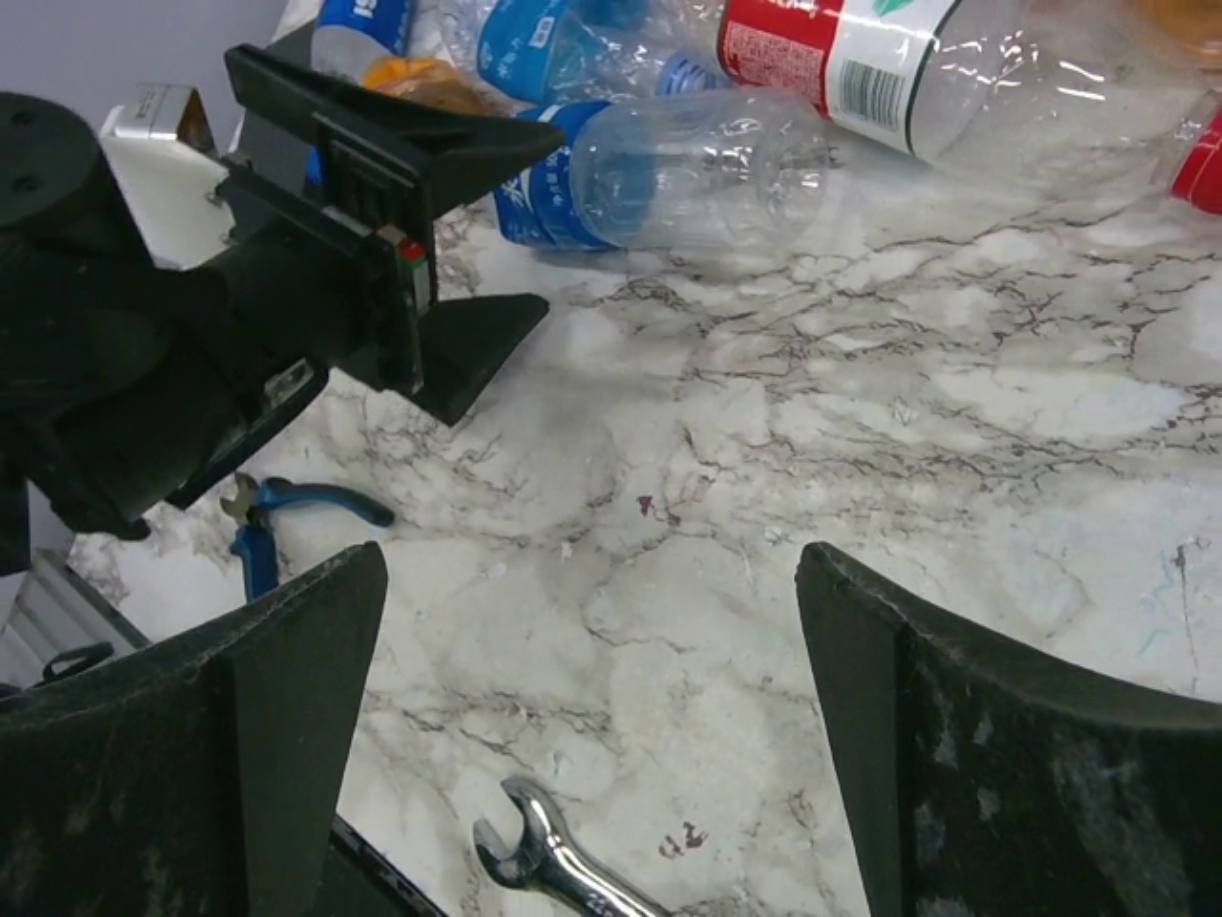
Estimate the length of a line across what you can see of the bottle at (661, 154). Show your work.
True size ≈ 6.6 cm
Edge pixels: (661, 98), (661, 247)
Size in pixels = 247 - 98 = 149 px
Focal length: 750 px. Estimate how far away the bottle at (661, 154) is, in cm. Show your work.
Distance = focal length · true size / size in pixels = 750 · 6.6 / 149 = 33.2 cm
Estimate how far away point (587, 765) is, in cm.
32.1
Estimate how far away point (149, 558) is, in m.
0.551
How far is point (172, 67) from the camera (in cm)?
62.9
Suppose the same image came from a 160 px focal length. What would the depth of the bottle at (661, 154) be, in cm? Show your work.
Distance = focal length · true size / size in pixels = 160 · 6.6 / 149 = 7.1 cm
